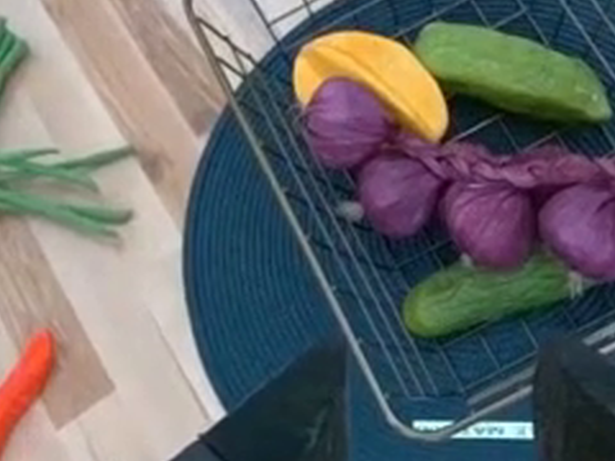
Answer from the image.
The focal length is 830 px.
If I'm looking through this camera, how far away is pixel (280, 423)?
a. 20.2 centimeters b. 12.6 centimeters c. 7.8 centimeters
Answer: c.
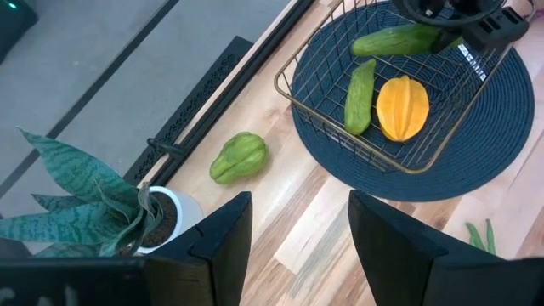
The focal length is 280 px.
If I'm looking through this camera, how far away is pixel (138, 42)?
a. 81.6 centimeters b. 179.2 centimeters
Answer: b.
